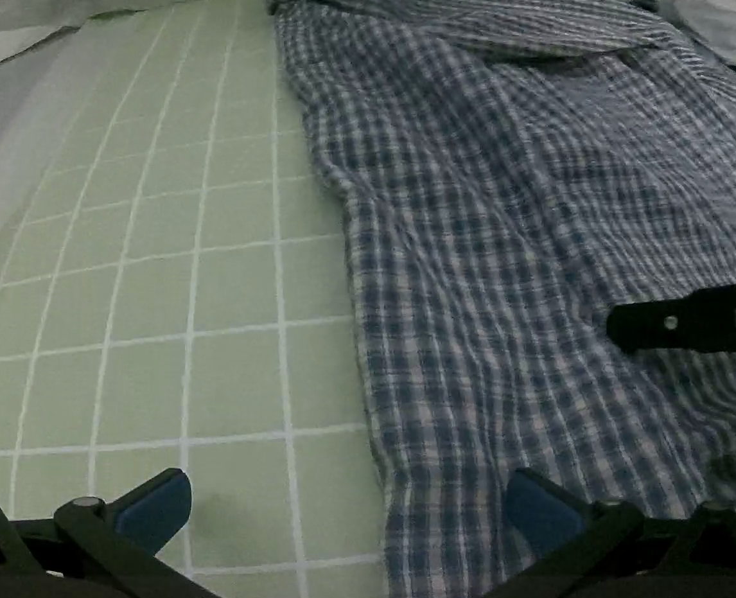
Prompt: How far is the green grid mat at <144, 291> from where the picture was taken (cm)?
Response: 20.3 cm

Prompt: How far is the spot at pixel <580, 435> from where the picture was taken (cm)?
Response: 15.8 cm

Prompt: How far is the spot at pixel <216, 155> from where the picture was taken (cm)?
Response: 26.4 cm

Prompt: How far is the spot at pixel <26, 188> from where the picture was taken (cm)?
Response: 25.4 cm

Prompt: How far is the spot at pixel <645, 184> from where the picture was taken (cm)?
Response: 24.8 cm

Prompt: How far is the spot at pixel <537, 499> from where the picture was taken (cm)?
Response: 10.8 cm

